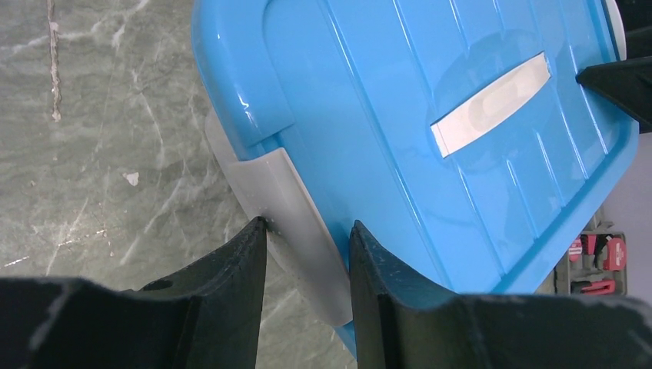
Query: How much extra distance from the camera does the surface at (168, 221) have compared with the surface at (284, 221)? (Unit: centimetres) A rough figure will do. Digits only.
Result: 15
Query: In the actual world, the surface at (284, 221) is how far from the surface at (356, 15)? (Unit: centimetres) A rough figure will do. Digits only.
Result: 10
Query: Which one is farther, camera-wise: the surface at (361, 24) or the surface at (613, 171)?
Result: surface at (613, 171)
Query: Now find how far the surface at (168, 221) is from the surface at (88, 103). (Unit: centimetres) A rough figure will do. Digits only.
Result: 11
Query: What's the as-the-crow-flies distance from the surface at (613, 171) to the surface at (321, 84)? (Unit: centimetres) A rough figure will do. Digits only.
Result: 27
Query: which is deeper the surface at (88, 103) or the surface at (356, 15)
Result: surface at (88, 103)
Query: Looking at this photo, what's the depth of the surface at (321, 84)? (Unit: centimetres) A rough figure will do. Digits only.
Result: 14
